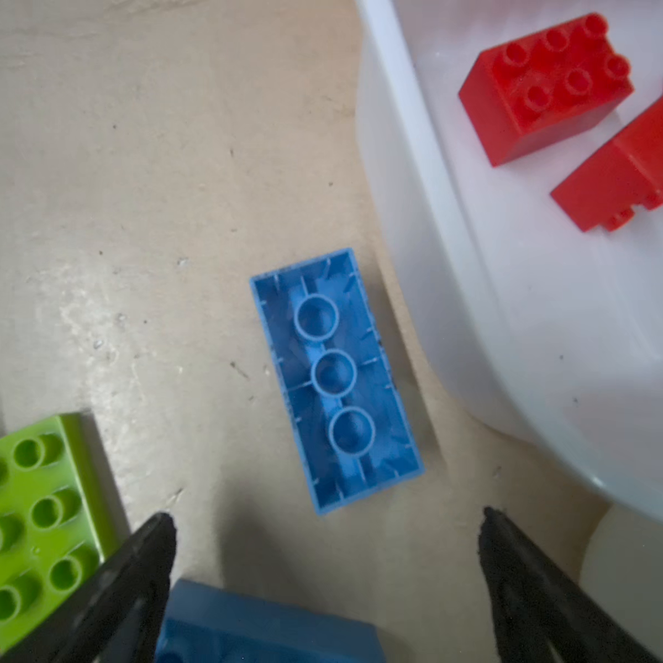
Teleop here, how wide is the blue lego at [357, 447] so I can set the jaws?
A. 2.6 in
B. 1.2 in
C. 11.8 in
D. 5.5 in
B
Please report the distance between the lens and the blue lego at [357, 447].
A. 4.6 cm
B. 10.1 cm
B
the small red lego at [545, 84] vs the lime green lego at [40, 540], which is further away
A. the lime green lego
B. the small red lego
B
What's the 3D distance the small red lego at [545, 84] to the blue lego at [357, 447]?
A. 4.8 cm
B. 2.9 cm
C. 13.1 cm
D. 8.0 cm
C
